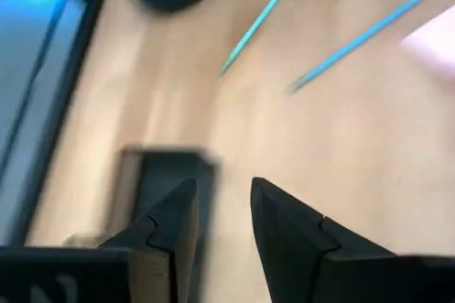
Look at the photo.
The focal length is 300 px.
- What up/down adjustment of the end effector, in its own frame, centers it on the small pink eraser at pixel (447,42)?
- Up by 4.8 cm
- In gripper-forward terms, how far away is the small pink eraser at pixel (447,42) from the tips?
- Approx. 22.6 cm
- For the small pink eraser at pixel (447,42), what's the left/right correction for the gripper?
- Right by 25.1 cm
